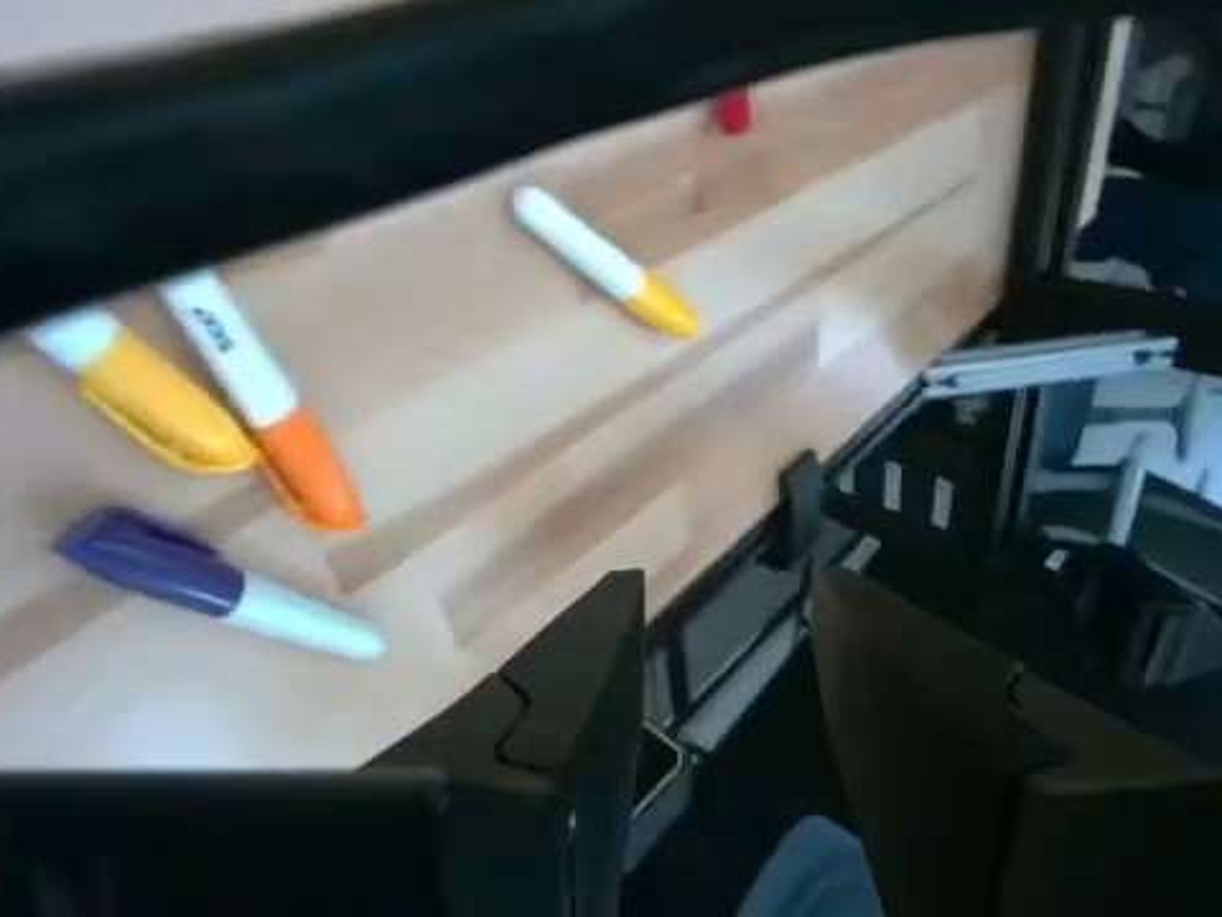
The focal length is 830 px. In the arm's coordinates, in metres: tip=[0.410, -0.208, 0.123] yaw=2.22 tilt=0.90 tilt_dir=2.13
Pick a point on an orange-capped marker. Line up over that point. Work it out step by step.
Orange-capped marker: pixel (304, 459)
Spot straight below the gripper: (276, 415)
Gap right in the picture ≈ 0.005 m
Gap up in the picture ≈ -0.012 m
Picture right, in the arm's axes = (cos(yaw), sin(yaw)) = (cos(2.22), sin(2.22)) = (-0.605, 0.797)
Picture up, in the arm's axes = (-sin(yaw), cos(yaw)) = (-0.797, -0.605)
Move = gap right × picture right + gap up × picture up = 0.005 × (-0.605, 0.797) + (-0.012) × (-0.797, -0.605) = (0.007, 0.011) m
Goal = tip + move = (0.410, -0.208) + (0.007, 0.011) = (0.417, -0.197) m
Length of the move = √(0.007² + 0.011²) = 0.013 m
Lined up before moving (within 0.02 m)? 0.013 < 0.02, so yes
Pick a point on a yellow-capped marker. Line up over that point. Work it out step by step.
Yellow-capped marker: pixel (138, 390)
Spot straight below the gripper: (276, 415)
Gap right in the picture ≈ -0.025 m
Gap up in the picture ≈ 0.012 m
Picture right, in the arm's axes = (cos(yaw), sin(yaw)) = (cos(2.22), sin(2.22)) = (-0.605, 0.797)
Picture up, in the arm's axes = (-sin(yaw), cos(yaw)) = (-0.797, -0.605)
Move = gap right × picture right + gap up × picture up = -0.025 × (-0.605, 0.797) + 0.012 × (-0.797, -0.605) = (0.006, -0.027) m
Goal = tip + move = (0.410, -0.208) + (0.006, -0.027) = (0.416, -0.235) m
Length of the move = √(0.006² + (-0.027)²) = 0.028 m
Lined up before moving (within 0.02 m)? 0.028 ≥ 0.02, so no
